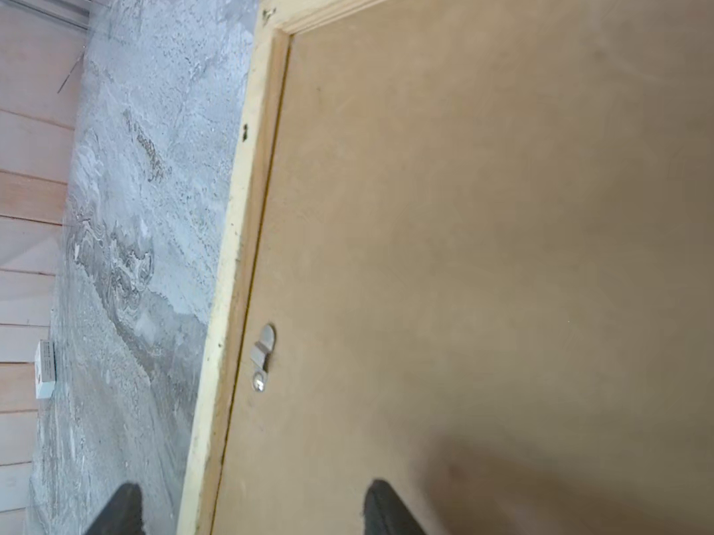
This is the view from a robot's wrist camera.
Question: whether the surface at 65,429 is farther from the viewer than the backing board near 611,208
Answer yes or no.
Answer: yes

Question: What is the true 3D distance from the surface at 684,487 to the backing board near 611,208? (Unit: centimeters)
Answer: 4.2

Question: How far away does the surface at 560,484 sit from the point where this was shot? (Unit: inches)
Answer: 3.7

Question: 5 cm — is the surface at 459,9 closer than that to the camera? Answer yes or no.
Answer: no

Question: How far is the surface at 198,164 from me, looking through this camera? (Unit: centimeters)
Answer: 23.0

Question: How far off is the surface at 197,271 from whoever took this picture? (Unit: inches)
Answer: 8.6

